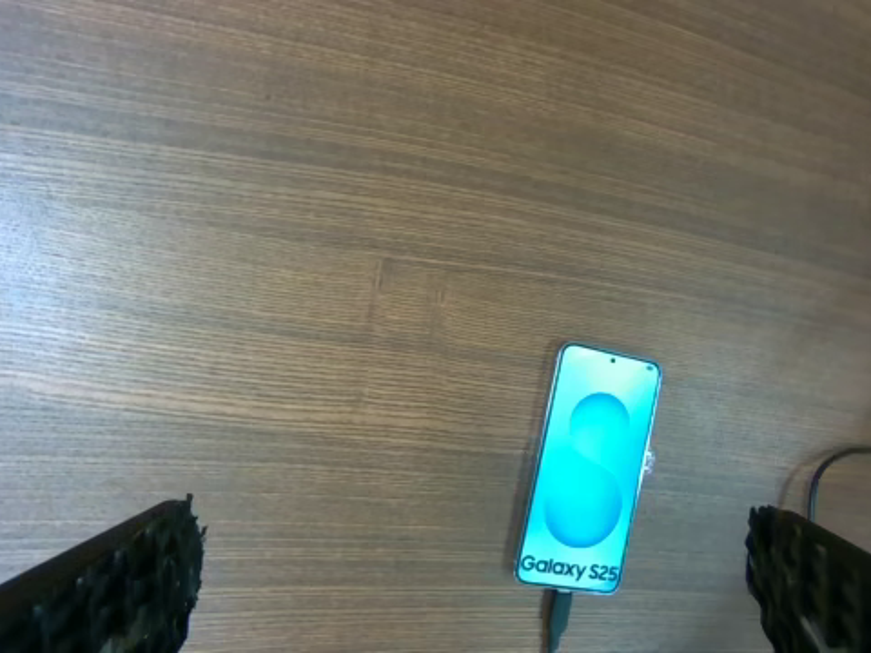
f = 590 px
Can you estimate how long the phone is?
(1) 14.5 cm
(2) 25.0 cm
(3) 8.4 cm
(4) 4.9 cm
Answer: 1
Looking at this photo, what's the depth of the phone?
(1) 36.2 cm
(2) 142.7 cm
(3) 71.8 cm
Answer: 1
